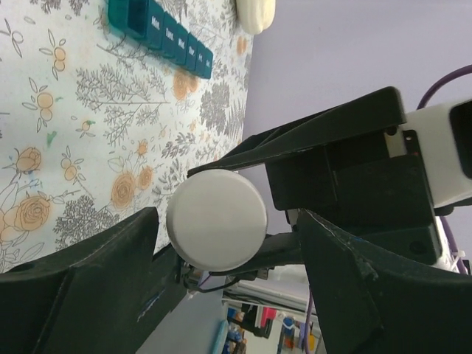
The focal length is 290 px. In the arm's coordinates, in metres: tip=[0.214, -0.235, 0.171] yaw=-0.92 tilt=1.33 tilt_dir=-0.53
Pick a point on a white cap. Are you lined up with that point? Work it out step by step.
White cap: at (216, 220)
Where the gripper would land if lowered straight down: (0, 178)
Gap right in the picture: about -0.025 m (measured parallel to the ground, though from here the point appears right of the landing spot)
Gap up in the picture: about 0.014 m (measured parallel to the ground, though from here the point appears below the landing spot)
Picture right, in the arm's axes = (cos(yaw), sin(yaw)) = (cos(-0.92), sin(-0.92)) = (0.606, -0.796)
Picture up, in the arm's axes = (-sin(yaw), cos(yaw)) = (0.796, 0.606)
Move = gap right * picture right + gap up * picture up = -0.025 * (0.606, -0.796) + 0.014 * (0.796, 0.606) = (-0.004, 0.028) m
New position = tip + move = (0.214, -0.235) + (-0.004, 0.028) = (0.210, -0.207) m
Length of the move = sqrt((-0.004)^2 + 0.028^2) = 0.028 m
Lined up (within 0.02 m)? 0.028 >= 0.02, so no
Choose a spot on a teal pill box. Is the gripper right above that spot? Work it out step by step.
Teal pill box: at (158, 33)
Where the gripper would land if lowered straight down: (0, 178)
Gap right in the picture: about 0.171 m
Gap up in the picture: about 0.078 m
Picture right, in the arm's axes = (cos(yaw), sin(yaw)) = (cos(-0.92), sin(-0.92)) = (0.606, -0.796)
Picture up, in the arm's axes = (-sin(yaw), cos(yaw)) = (0.796, 0.606)
Move = gap right * picture right + gap up * picture up = 0.171 * (0.606, -0.796) + 0.078 * (0.796, 0.606) = (0.166, -0.089) m
New position = tip + move = (0.214, -0.235) + (0.166, -0.089) = (0.380, -0.324) m
Length of the move = sqrt(0.166^2 + (-0.089)^2) = 0.188 m
Lined up (within 0.02 m)? 0.188 >= 0.02, so no
